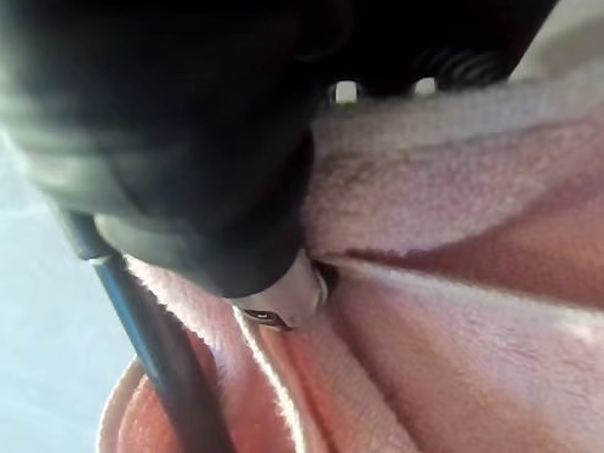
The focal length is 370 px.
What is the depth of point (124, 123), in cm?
4.8
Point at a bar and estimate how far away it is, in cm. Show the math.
Location: (169, 366)
Edges: (136, 354), (185, 329)
Size in the image = √((185 - 136)² + (354 - 329)²) = 55 px
Actual size ≈ 1.8 cm
Distance = focal length · actual size / size in the image = 370 · 1.8 / 55 = 12.1 cm
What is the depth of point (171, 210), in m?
0.068
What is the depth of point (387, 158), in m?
0.105
